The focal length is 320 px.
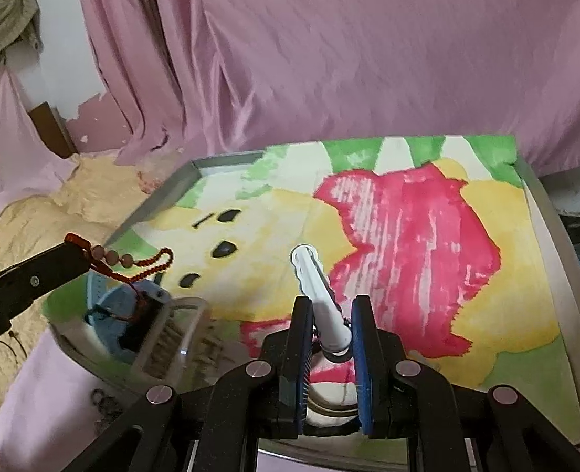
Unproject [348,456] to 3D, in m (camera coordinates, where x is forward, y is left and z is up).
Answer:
(0.124, -0.024, -0.104)

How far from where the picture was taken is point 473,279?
182 mm

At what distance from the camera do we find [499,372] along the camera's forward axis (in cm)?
13.0

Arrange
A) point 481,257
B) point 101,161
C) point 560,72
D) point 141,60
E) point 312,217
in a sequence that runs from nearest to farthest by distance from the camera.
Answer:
1. point 481,257
2. point 312,217
3. point 560,72
4. point 141,60
5. point 101,161

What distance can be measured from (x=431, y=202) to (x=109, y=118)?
1953mm

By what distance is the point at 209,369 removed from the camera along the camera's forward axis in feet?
0.525

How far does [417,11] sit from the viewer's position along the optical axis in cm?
61.9

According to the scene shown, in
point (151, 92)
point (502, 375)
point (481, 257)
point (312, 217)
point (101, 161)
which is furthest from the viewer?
point (101, 161)

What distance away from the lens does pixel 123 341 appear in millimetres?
171

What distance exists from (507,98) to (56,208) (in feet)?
6.312

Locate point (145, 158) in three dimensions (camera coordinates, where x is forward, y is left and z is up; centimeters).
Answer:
(133.4, 66.3, 34.1)

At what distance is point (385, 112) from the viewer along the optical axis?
806mm

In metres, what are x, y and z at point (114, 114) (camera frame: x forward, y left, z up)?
(1.584, 1.041, 0.684)

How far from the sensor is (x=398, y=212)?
0.805 feet

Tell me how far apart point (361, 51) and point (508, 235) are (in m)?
0.725

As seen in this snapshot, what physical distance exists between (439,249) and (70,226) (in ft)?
4.375

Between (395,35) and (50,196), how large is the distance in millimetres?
1975

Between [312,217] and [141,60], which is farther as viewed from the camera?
[141,60]

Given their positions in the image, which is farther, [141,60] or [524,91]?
[141,60]

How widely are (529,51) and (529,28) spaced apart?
0.213 feet

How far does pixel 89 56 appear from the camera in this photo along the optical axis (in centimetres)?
134.3

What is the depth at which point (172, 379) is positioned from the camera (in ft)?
0.481
